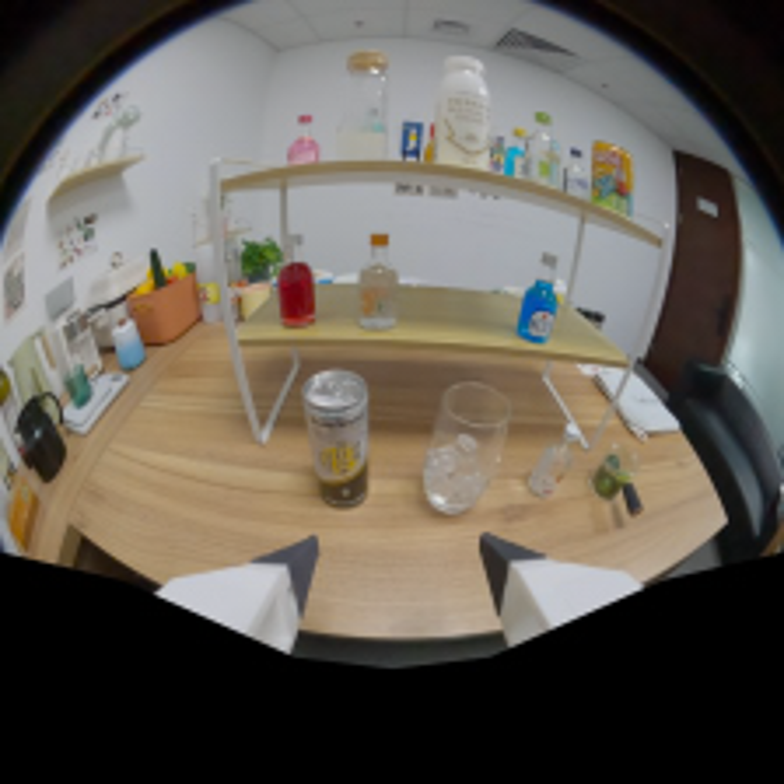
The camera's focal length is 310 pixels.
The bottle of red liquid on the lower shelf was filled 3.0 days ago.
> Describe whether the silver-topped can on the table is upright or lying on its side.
Upright
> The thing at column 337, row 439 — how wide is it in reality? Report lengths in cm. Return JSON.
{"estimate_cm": 4.8}
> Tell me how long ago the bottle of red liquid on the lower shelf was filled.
The bottle of red liquid was filled 3.0 days ago.
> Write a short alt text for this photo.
A gripper faces a wooden table with a can, a glass and a two-tier shelf of colorful bottles.
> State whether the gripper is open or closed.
Open
